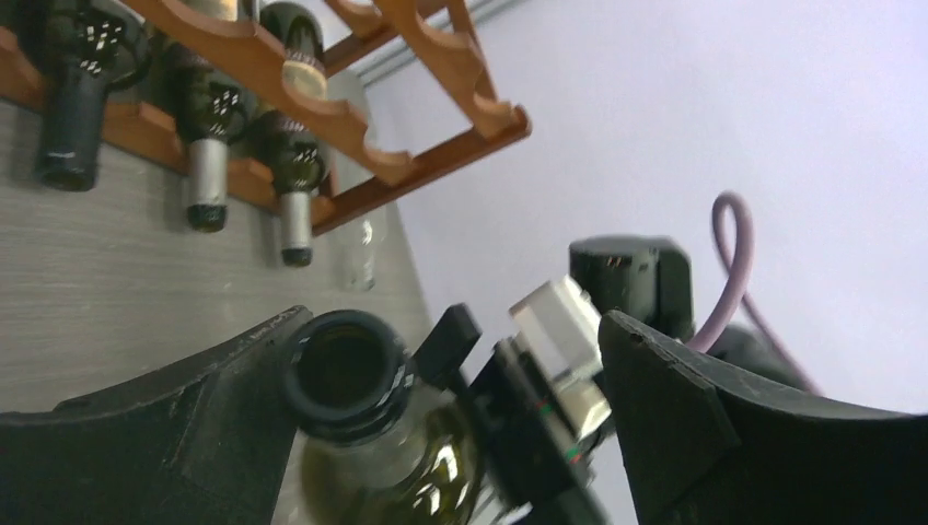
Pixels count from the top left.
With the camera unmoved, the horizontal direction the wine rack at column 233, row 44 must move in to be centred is right.
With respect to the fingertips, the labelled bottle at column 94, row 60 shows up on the left side of the frame.
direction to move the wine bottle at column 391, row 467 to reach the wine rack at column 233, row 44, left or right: left
